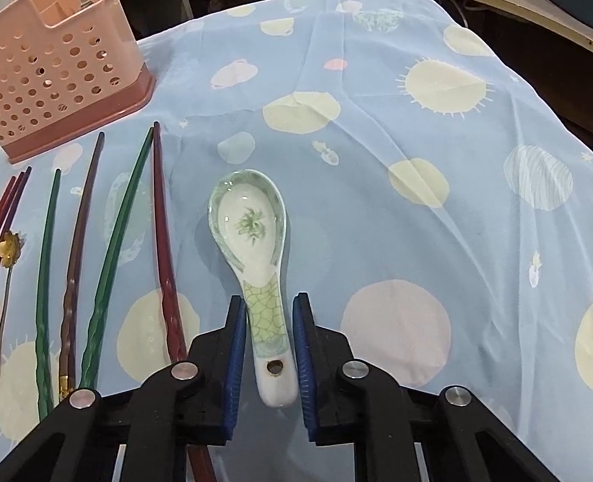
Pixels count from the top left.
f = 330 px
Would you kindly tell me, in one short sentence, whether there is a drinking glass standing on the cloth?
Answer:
No, there is no drinking glass on the cloth.
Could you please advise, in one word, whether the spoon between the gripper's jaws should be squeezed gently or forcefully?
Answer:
Gently
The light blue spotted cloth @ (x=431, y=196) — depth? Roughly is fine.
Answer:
By my estimate, the light blue spotted cloth @ (x=431, y=196) is 16 cm from the camera.
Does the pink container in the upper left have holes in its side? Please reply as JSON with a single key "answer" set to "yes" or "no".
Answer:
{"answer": "yes"}
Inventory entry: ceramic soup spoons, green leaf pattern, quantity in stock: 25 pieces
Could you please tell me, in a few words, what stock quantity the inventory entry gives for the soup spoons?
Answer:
25 pieces
